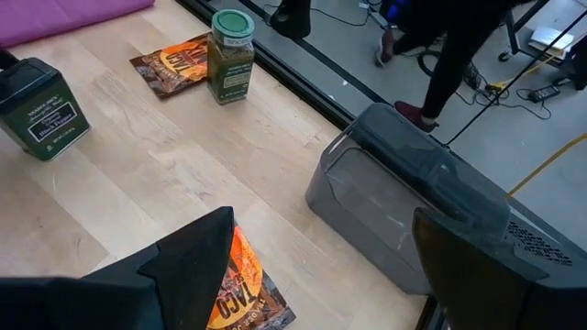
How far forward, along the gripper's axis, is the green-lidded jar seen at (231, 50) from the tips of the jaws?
roughly 25.1 cm
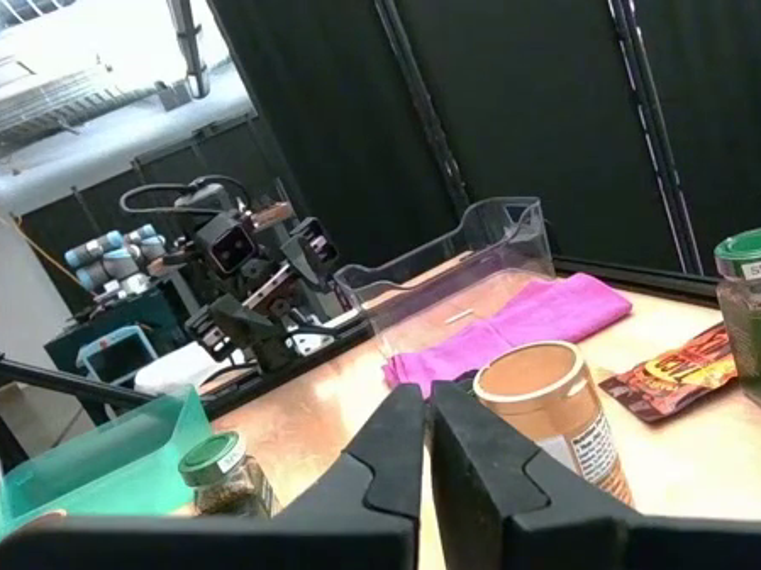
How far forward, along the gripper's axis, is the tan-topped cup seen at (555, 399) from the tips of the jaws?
roughly 11.7 cm
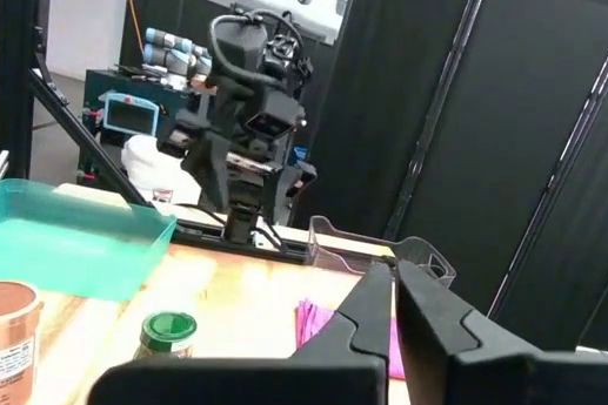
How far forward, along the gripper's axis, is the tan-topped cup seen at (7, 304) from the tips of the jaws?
roughly 15.8 cm
